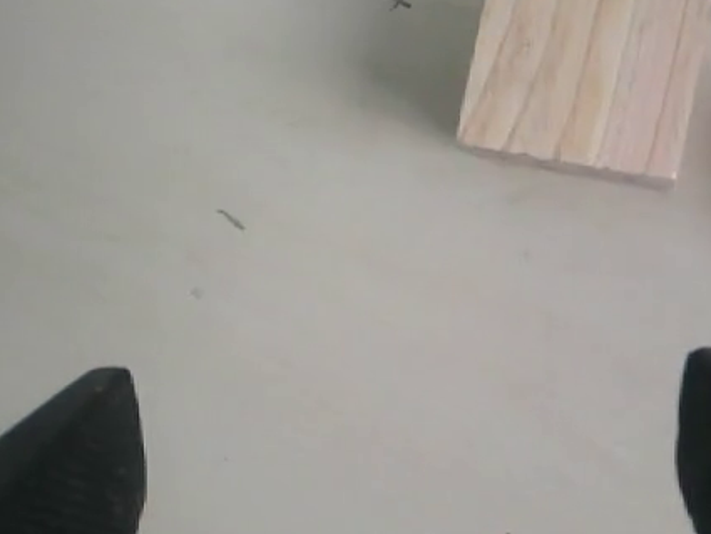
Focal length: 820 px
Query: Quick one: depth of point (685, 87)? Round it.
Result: Roughly 21 cm
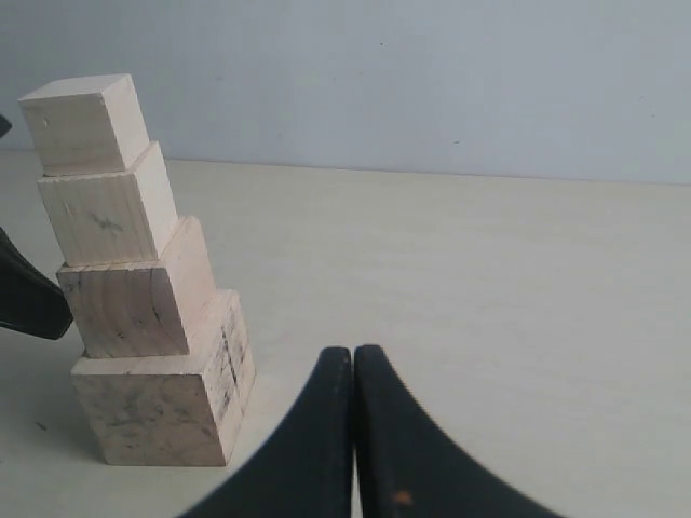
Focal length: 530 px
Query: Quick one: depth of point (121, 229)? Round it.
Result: Roughly 27 cm
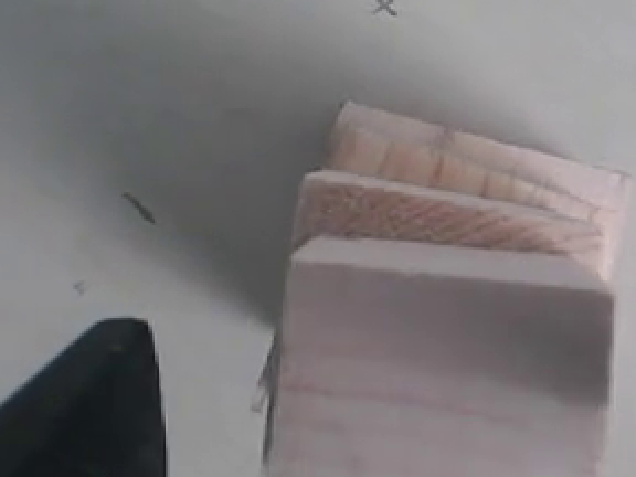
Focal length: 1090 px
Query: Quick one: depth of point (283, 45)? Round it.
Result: Roughly 36 cm
